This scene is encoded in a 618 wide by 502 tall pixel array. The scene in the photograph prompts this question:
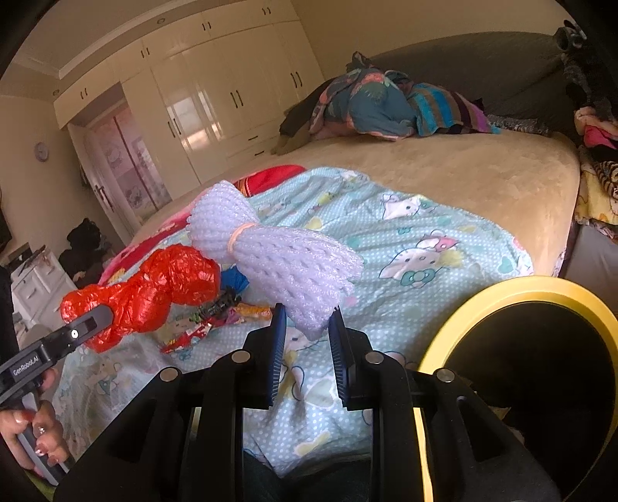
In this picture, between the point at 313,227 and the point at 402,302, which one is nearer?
the point at 402,302

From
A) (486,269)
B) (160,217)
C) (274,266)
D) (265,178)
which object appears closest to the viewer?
(274,266)

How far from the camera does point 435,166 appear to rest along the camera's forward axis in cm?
56.1

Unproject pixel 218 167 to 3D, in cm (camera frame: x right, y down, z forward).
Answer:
(-104.9, -101.6, 253.2)

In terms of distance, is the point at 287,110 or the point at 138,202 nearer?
the point at 287,110

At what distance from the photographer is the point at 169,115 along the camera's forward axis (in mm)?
2005

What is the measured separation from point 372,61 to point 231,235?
2.253 m

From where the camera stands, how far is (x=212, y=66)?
6.372 feet

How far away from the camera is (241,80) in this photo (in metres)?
2.167

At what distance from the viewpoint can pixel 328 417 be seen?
0.170 metres

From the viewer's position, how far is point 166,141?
212.2 centimetres

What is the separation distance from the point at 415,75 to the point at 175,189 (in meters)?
2.670

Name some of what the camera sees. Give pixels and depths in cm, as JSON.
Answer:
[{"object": "yellow-rimmed bin", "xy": [483, 297], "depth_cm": 17.9}]

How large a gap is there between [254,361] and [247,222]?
9.3 centimetres

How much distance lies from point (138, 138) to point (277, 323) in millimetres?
3810

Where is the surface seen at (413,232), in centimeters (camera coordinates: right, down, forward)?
(15.0, -3.0, 31.3)

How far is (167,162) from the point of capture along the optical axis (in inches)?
88.08

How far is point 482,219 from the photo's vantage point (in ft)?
1.013
